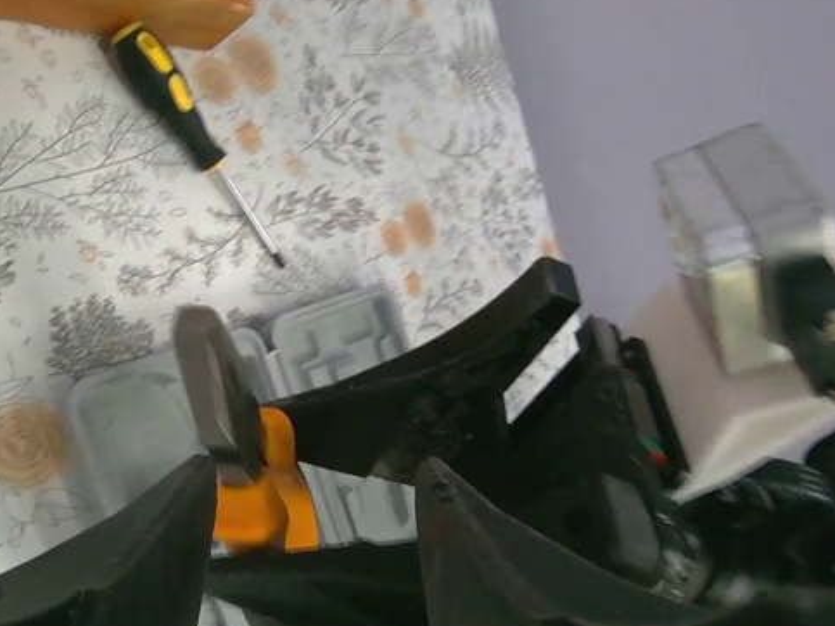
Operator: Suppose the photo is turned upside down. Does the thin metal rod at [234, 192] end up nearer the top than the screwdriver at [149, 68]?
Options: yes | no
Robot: yes
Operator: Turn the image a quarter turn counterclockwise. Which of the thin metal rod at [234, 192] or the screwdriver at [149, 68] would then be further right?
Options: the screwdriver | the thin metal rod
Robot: the thin metal rod
